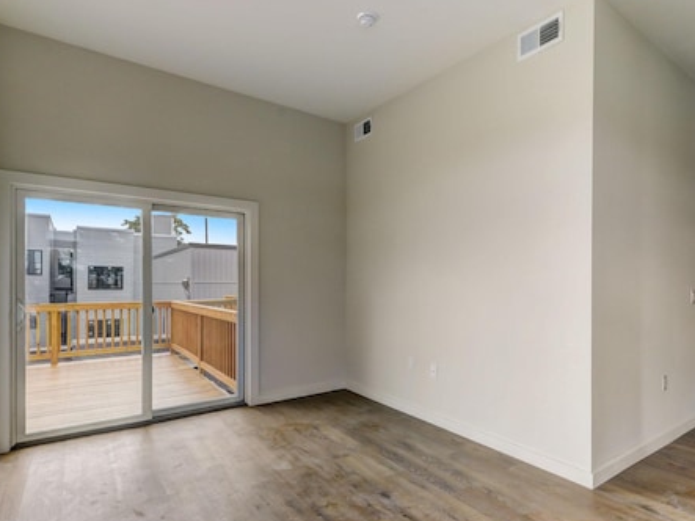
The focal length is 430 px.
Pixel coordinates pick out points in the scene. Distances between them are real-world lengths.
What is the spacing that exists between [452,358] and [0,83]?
4.08 m

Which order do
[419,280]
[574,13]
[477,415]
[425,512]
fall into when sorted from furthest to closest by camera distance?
1. [419,280]
2. [477,415]
3. [574,13]
4. [425,512]

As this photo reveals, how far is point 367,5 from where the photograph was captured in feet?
9.69

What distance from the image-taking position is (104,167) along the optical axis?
380cm

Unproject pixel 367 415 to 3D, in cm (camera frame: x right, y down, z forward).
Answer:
(21, 149, 405)

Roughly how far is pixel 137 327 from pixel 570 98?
3909mm

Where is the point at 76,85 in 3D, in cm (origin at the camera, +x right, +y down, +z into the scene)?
(-216, -140, 371)

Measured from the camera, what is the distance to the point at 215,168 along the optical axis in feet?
14.2

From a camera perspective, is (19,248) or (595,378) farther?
(19,248)

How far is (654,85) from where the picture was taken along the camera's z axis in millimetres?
3150

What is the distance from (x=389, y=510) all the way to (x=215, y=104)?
3.83 meters

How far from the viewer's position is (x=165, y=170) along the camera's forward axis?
408 centimetres

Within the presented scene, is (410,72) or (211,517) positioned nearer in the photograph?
(211,517)

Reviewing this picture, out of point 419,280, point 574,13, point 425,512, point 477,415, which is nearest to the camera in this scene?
point 425,512

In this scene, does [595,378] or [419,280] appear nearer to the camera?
[595,378]

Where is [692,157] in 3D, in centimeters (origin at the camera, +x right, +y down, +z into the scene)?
(303, -90, 353)

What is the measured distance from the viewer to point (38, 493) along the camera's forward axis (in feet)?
8.84

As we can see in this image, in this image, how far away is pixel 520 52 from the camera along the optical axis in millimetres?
3068

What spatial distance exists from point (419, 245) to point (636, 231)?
5.83ft

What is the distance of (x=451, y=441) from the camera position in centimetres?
334

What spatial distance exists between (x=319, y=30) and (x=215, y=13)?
2.35ft

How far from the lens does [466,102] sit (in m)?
3.54

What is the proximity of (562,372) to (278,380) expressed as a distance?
2.91 metres
